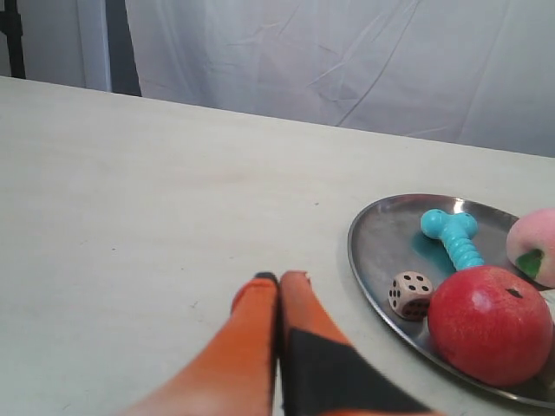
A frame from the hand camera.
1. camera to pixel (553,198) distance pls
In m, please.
0.593 m
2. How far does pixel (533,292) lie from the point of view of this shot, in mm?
304 mm
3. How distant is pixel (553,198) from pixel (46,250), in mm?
622 mm
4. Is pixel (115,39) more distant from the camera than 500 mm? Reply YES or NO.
YES
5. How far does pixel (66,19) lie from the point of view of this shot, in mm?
986 mm
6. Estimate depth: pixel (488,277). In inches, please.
12.2 in
